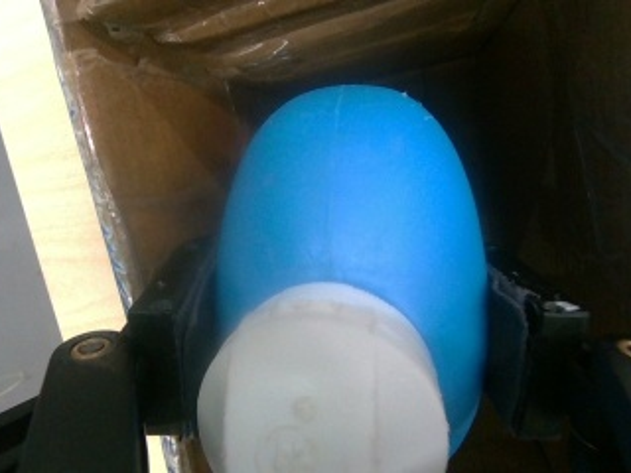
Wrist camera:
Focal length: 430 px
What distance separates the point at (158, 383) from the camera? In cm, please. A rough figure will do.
approximately 7 centimetres
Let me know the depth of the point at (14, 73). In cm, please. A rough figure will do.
approximately 28 centimetres
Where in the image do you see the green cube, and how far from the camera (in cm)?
can't see any green cube
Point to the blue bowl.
blue bowl not visible
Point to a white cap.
(324, 385)
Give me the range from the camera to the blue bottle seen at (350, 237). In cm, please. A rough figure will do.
approximately 7 centimetres
